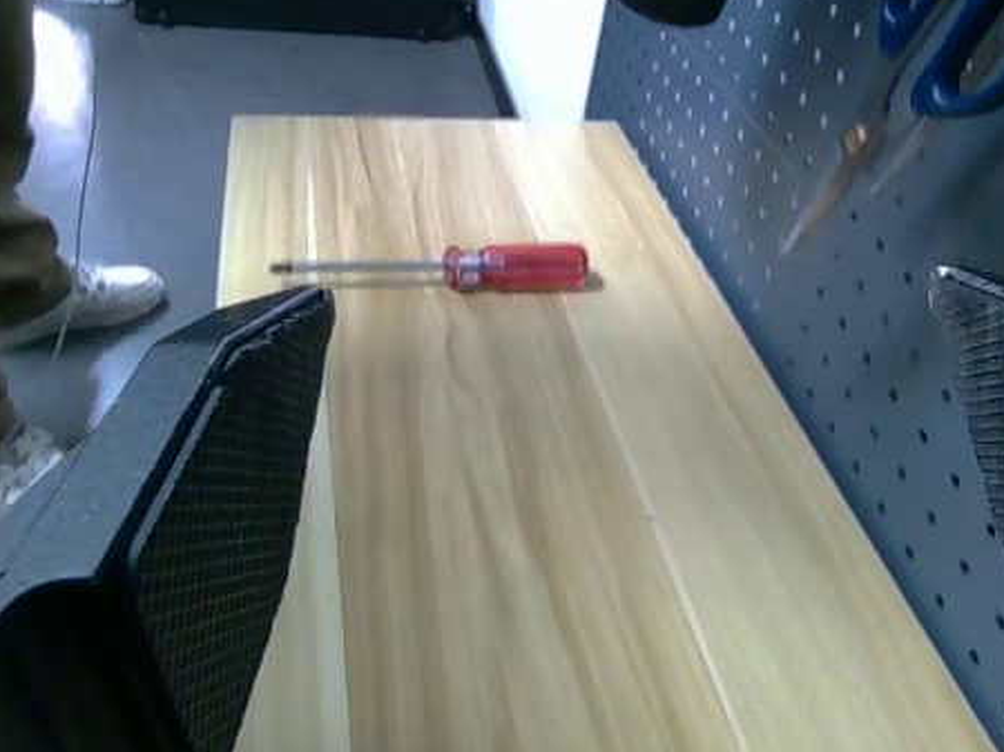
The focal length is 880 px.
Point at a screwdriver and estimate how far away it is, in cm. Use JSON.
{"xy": [500, 266], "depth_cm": 51.4}
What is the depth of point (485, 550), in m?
0.370
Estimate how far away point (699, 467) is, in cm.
42.7
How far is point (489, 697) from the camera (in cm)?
31.9
